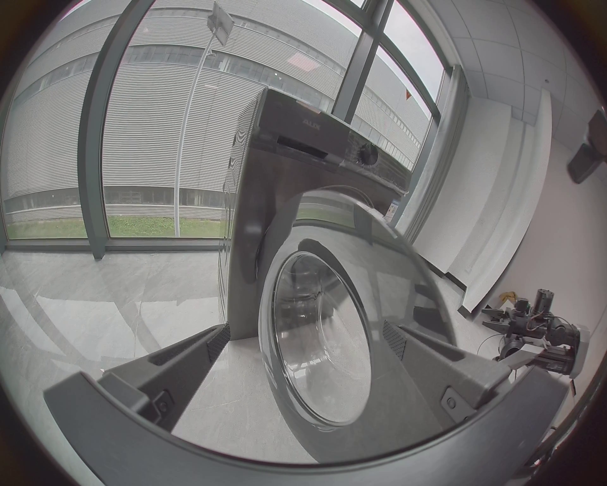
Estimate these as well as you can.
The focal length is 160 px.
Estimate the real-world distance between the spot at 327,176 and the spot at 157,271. about 102.0 cm
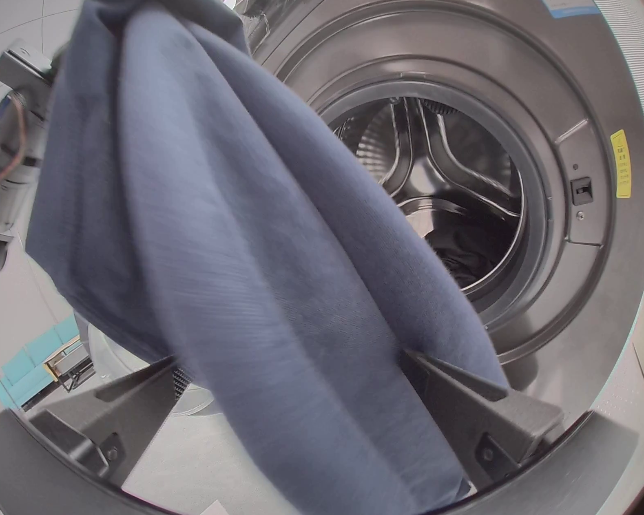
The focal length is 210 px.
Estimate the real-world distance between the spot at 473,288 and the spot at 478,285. about 0.9 cm
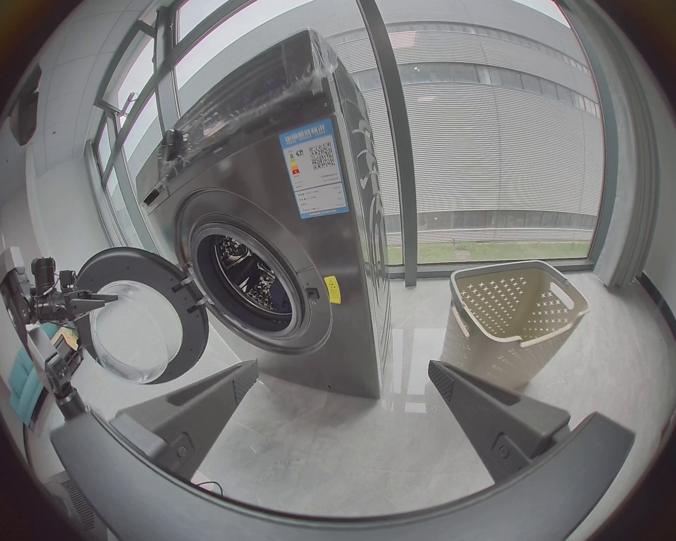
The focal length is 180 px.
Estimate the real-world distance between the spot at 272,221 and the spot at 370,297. about 20.1 cm
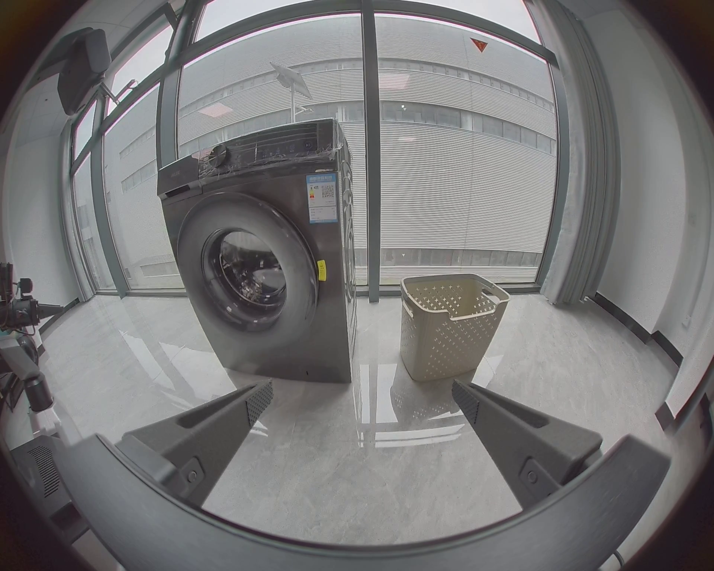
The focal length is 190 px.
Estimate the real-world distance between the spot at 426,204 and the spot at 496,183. about 52.5 cm
